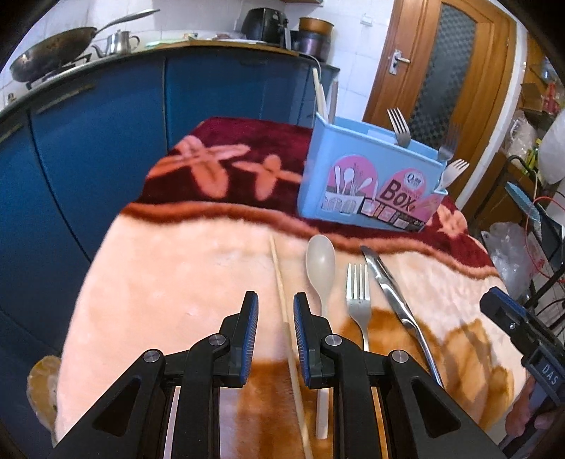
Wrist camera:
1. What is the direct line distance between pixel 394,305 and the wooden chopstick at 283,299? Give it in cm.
10.5 centimetres
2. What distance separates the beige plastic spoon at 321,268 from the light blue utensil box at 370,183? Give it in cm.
10.4 centimetres
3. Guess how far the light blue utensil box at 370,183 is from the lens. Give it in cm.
20.4 centimetres
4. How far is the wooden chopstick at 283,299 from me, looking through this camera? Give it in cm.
16.7 centimetres
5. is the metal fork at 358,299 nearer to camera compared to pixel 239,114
Yes
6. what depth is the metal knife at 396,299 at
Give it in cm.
17.7 centimetres
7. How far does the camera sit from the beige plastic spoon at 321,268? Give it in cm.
18.2 centimetres
